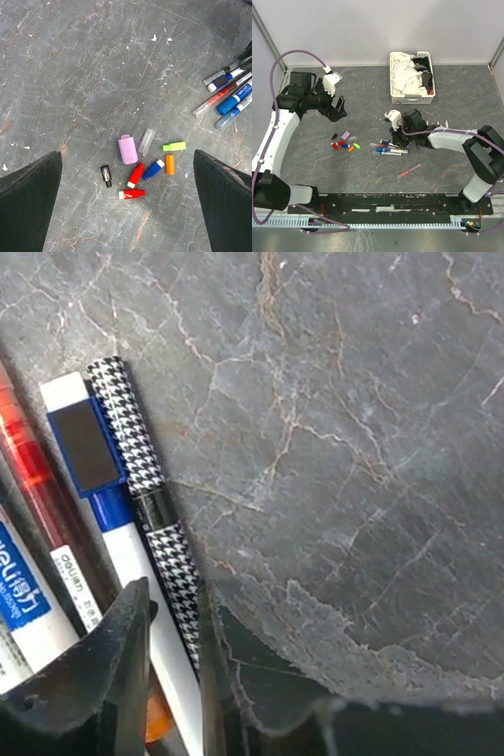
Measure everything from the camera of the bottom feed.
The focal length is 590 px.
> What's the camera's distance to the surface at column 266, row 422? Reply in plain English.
It's about 157 millimeters away.
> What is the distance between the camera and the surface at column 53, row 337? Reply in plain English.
Depth: 155 millimeters.
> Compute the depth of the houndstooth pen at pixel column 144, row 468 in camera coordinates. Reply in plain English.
Maybe 153 millimeters.
